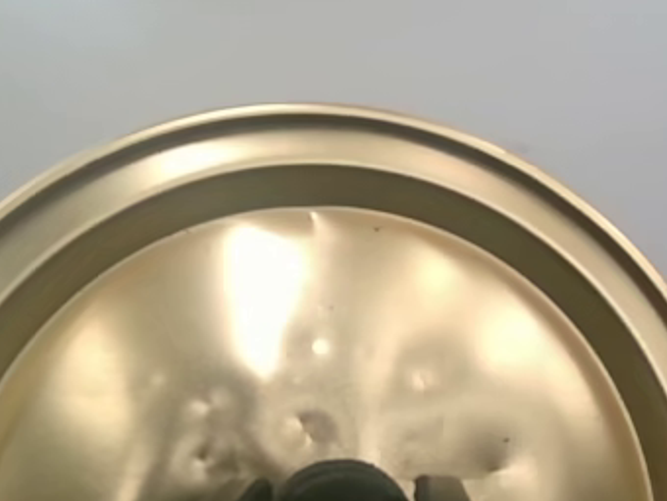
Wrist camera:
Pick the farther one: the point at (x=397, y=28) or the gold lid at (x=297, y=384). the point at (x=397, y=28)
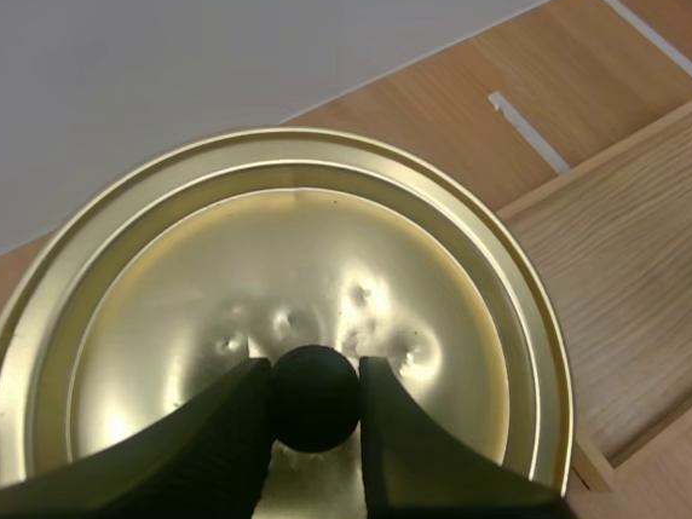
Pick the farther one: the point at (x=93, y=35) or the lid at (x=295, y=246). the point at (x=93, y=35)
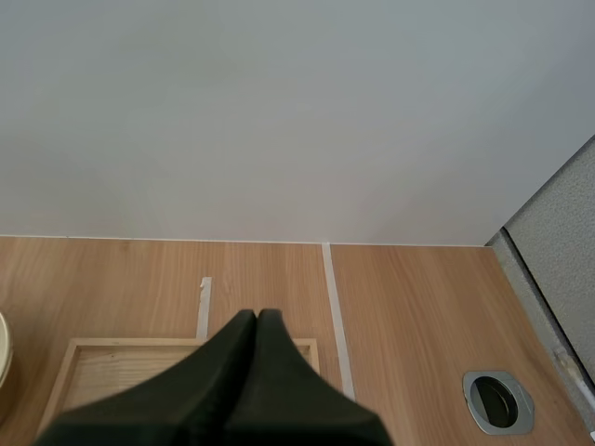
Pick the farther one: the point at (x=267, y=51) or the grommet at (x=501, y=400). the grommet at (x=501, y=400)
